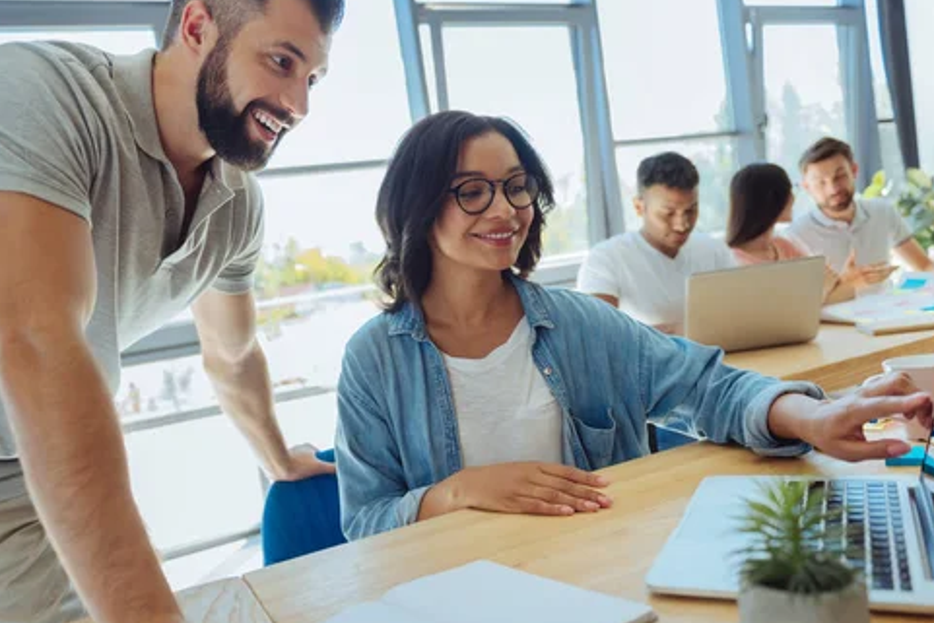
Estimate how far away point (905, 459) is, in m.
1.177
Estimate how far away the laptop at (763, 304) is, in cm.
229.1
